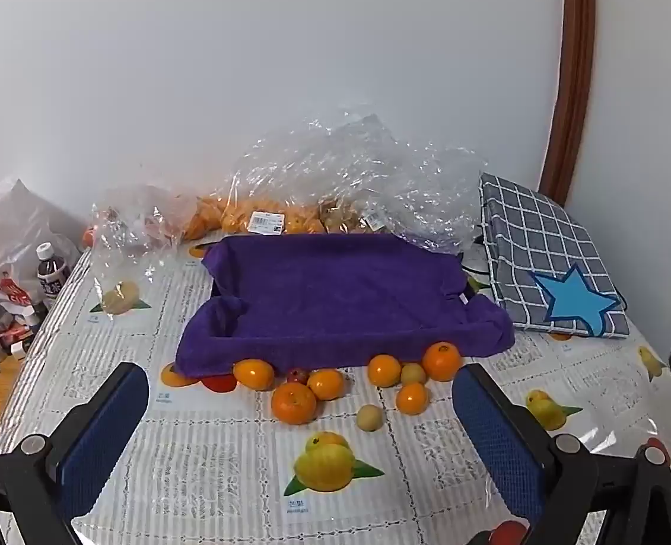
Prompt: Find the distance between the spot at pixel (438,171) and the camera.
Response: Around 51.6 cm.

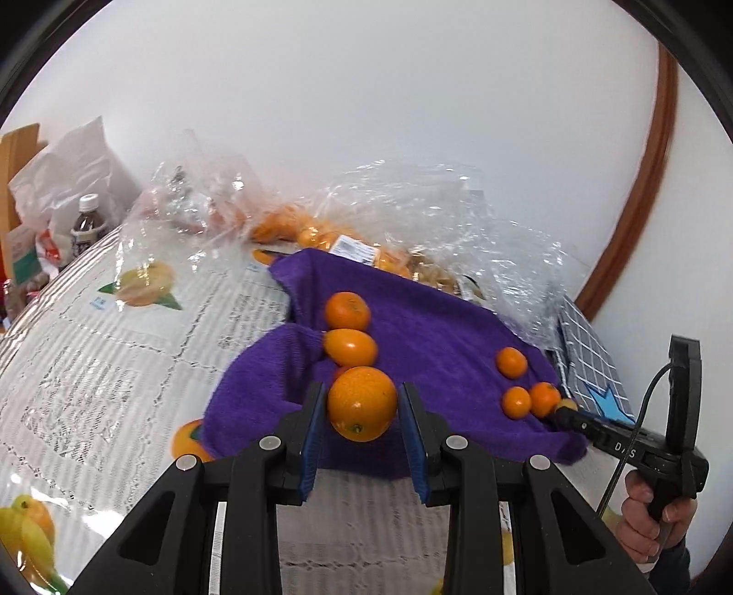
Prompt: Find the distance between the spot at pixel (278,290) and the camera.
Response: Around 28.0 cm.

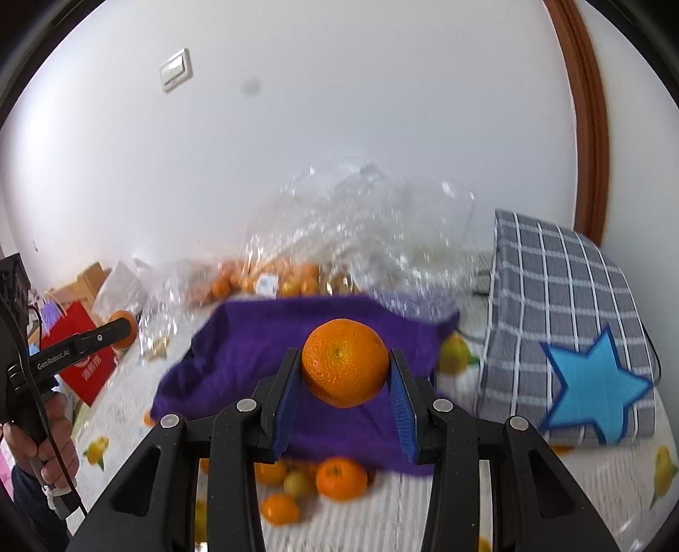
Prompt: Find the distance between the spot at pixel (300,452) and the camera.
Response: Around 20.4 cm.

